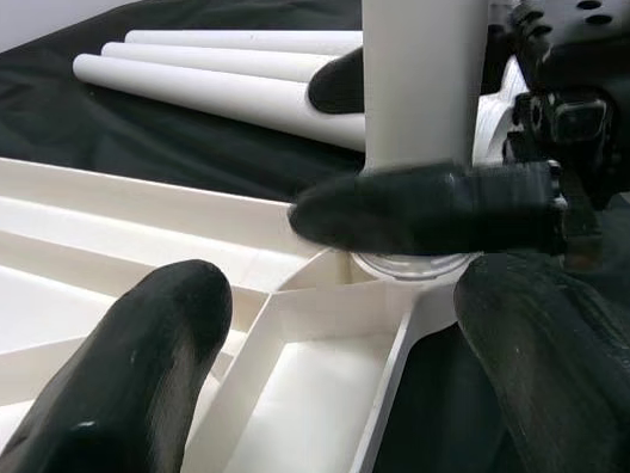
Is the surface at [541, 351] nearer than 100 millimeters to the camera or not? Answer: yes
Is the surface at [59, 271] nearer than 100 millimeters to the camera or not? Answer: no
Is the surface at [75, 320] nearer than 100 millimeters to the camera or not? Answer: no
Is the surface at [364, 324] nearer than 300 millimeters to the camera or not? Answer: yes
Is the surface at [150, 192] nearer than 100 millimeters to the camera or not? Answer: no
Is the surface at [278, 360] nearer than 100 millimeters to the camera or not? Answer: no
